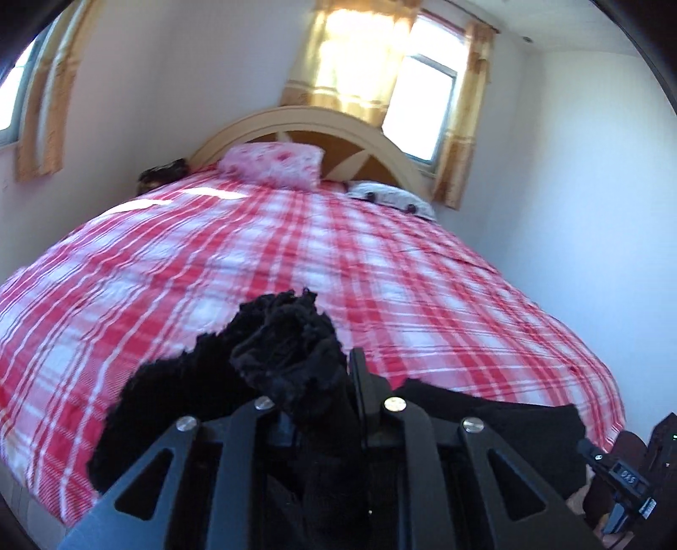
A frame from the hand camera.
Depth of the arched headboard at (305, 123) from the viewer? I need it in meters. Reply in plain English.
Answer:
Maybe 1.48 m.
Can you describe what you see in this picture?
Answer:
A bright bedroom has a large bed with a red and white plaid cover, an arched headboard, two pillows and gold curtains, with bunched black fabric at the gripper in front.
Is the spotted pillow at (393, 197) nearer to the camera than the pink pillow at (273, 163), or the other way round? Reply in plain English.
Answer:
Looks like the pink pillow.
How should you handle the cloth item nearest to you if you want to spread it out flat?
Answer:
Grip it by an edge and pull gently so the soft fabric unfolds without snagging.
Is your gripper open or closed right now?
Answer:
It looks partly open, with its fingers apart.
